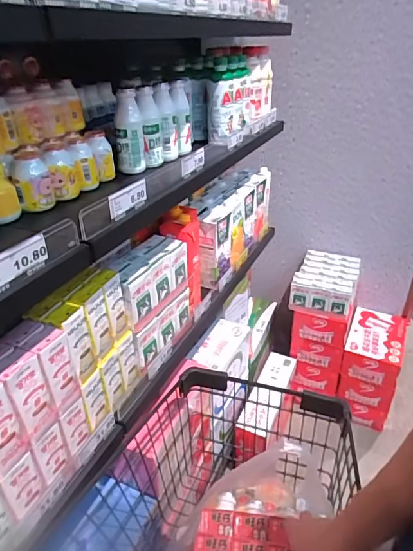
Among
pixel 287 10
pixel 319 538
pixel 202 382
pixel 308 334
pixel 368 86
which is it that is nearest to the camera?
pixel 319 538

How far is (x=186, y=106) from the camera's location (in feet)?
2.757

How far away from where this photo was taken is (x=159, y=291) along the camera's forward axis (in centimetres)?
77.2

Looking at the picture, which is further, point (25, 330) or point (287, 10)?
point (287, 10)

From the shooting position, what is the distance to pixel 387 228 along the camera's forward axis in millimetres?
1406

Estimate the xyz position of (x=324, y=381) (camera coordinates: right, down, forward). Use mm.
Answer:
(444, 398, 1481)

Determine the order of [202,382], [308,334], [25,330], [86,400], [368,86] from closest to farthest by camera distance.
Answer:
[25,330] < [86,400] < [202,382] < [368,86] < [308,334]

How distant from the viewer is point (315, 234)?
153.7cm

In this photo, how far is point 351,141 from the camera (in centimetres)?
133.0

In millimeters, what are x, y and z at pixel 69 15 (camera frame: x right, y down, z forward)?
(-137, -258, 392)

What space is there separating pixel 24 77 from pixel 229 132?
0.440 metres

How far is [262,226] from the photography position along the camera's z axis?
131.6 centimetres

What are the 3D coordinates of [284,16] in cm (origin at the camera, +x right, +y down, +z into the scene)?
(19.8, -66.0, 100.5)

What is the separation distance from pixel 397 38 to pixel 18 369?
126.5 cm

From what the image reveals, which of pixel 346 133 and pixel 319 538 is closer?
pixel 319 538

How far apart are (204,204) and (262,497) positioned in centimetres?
70.1

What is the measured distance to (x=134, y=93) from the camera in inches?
27.60

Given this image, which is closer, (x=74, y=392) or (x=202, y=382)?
(x=74, y=392)

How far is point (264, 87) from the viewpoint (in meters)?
1.095

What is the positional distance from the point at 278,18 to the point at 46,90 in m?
0.676

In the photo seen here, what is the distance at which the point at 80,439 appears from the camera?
0.605 m

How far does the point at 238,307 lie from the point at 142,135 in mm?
784

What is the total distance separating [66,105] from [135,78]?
31.3 centimetres
